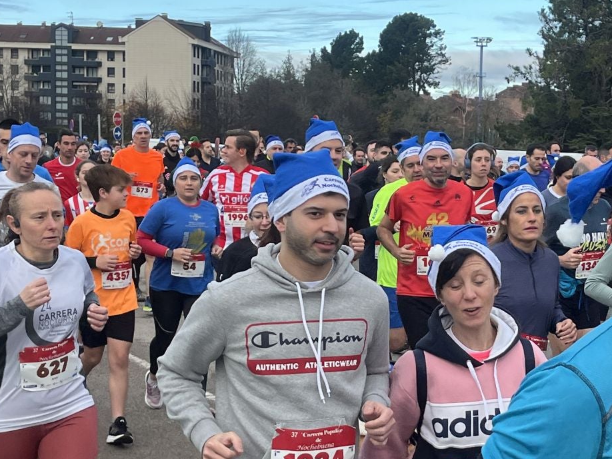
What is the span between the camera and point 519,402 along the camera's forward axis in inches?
79.7

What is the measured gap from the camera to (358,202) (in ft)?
41.1

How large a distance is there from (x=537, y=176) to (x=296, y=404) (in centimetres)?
1322

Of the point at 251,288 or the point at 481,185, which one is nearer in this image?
the point at 251,288

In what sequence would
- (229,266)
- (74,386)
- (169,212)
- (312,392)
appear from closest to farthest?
1. (312,392)
2. (74,386)
3. (229,266)
4. (169,212)

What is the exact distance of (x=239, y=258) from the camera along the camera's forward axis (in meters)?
7.43

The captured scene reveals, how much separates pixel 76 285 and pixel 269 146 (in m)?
13.4

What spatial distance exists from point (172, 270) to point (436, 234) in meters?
4.69

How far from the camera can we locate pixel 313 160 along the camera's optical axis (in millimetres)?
3860

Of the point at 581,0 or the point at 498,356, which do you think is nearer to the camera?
the point at 498,356

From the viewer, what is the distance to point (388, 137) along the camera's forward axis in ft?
69.0

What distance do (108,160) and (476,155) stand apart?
1316cm

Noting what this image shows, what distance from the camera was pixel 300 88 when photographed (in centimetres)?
7997

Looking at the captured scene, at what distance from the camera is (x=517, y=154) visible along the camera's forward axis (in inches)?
1322

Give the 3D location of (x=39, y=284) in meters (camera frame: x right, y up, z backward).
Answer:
(-1.08, -0.23, -4.79)

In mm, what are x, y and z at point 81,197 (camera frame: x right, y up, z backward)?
(-2180, 303, -11465)

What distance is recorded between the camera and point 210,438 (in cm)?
346

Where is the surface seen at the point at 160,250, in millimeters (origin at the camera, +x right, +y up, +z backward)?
(-1100, -167, -8848)

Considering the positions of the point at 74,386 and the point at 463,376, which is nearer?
the point at 463,376

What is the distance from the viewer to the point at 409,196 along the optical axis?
9.23m

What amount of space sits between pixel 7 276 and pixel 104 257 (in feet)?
5.86

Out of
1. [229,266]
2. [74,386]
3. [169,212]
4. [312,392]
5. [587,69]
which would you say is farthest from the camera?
[587,69]

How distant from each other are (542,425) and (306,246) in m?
1.78
